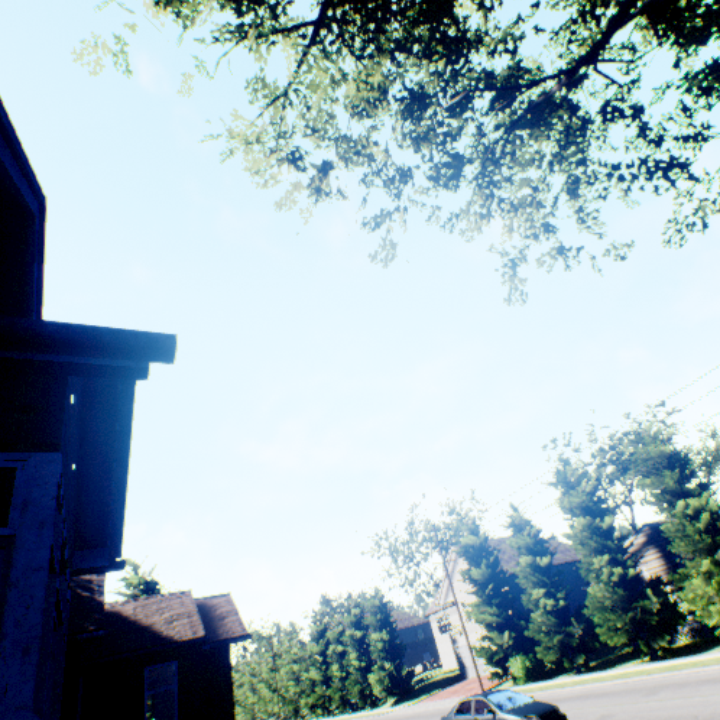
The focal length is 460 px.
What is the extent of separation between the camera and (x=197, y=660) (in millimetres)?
16720

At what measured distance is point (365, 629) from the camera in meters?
49.9

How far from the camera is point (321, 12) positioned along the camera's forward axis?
1145 centimetres

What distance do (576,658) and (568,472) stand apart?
36.1ft

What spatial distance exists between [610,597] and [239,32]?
29.6 meters

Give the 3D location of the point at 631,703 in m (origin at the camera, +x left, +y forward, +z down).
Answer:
(-9.70, 15.05, 12.28)

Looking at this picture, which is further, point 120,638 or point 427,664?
point 427,664

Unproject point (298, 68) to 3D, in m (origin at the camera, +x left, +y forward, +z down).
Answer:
(1.56, 13.02, -7.68)

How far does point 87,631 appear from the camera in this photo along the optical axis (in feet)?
39.3

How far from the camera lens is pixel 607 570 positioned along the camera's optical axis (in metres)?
24.3

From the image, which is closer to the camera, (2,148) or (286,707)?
(2,148)

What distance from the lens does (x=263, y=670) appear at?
237 ft

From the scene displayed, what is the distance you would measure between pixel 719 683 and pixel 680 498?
10108mm

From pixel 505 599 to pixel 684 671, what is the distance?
54.1ft

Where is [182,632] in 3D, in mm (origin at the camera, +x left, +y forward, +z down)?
(6558, 17169, 10256)

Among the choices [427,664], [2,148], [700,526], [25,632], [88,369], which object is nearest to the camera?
[25,632]

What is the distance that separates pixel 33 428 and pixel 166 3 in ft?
38.4

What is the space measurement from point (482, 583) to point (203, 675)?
918 inches

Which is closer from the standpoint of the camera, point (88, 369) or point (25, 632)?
point (25, 632)

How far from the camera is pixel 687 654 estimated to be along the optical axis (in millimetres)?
21389

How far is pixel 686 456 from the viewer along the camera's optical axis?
74.2ft

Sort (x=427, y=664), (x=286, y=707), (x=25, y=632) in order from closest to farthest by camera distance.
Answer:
(x=25, y=632)
(x=286, y=707)
(x=427, y=664)

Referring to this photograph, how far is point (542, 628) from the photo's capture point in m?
28.3
